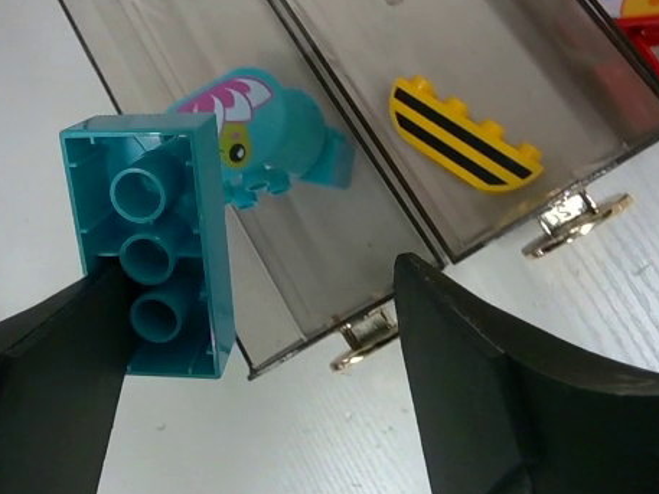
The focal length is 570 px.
**Along the horizontal axis of the image, is the rounded cyan lego at 261,140 left or right of the striped yellow lego at 466,140?**
left

**Pretend the robot grabs the cyan brick at 156,248 and brings it to the rounded cyan lego at 261,140. Does the gripper carry it left or right in the frame?**
right

**Is the rounded cyan lego at 261,140 supposed to come closer to the camera or go farther from the camera to get to the cyan brick at 156,248?**
closer

**The striped yellow lego at 466,140 doesn't move, so does the cyan brick at 156,248 have to travel farther from the camera or closer to the camera to get to it?**
farther

**Is the striped yellow lego at 466,140 too wide for the robot's fingers, which open to 0.36 inches? Yes or no?**
Yes.

